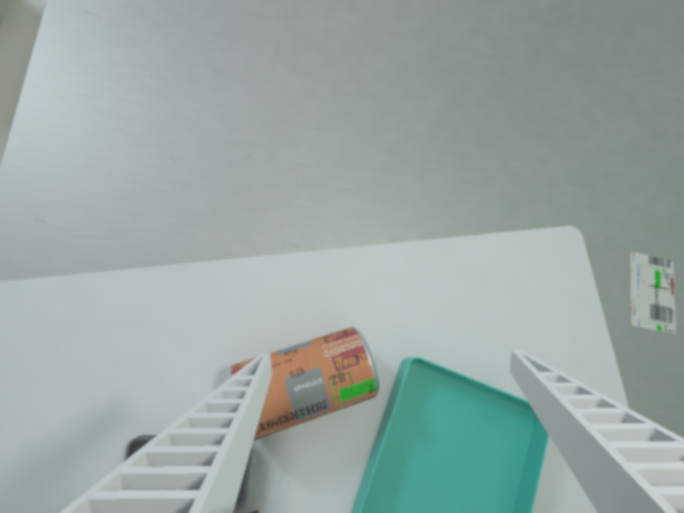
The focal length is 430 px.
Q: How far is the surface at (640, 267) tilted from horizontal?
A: approximately 0°
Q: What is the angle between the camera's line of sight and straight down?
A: approximately 16°
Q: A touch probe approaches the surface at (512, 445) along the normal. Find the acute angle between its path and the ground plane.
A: approximately 90°
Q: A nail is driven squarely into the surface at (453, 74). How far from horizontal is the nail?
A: approximately 90°
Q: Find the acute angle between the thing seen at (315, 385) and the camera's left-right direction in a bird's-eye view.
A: approximately 18°
